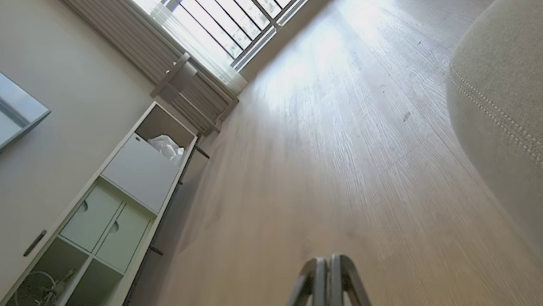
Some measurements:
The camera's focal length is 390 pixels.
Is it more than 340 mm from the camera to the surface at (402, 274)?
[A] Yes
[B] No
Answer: [A]
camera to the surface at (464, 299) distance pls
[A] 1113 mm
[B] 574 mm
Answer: [B]
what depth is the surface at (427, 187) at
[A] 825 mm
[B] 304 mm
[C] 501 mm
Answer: [A]
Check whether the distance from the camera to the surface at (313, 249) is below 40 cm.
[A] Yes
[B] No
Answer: [B]
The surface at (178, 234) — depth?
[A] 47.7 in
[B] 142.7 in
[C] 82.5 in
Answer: [C]
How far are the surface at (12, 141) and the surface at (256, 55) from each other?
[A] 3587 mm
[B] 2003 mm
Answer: [B]
